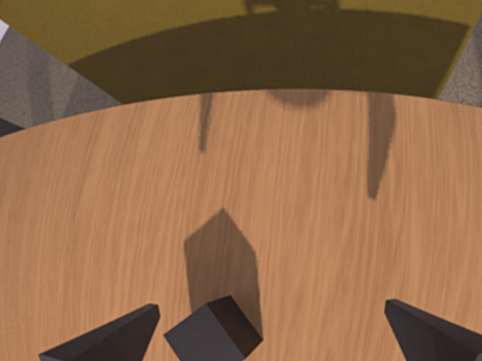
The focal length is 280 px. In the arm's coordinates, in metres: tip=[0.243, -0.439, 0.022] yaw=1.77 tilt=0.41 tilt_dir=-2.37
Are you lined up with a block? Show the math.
Block: pixel (213, 337)
Going straight down, the gripper lands at: (291, 297)
Offset right in the image ≈ -0.037 m
Offset up in the image ≈ -0.019 m
Image right, in the arm's axes = (cos(yaw), sin(yaw)) = (cos(1.77), sin(1.77)) = (-0.198, 0.980)
Image up, in the arm's axes = (-sin(yaw), cos(yaw)) = (-0.980, -0.198)
Move = offset right × image right + offset up × image up = -0.037 × (-0.198, 0.980) + (-0.019) × (-0.980, -0.198) = (0.026, -0.032) m
Target = tip + move = (0.243, -0.439) + (0.026, -0.032) = (0.269, -0.471) m
Distance to move = √(0.026² + (-0.032)²) = 0.041 m
Lined up (within 0.02 m)? 0.041 ≥ 0.02, so no
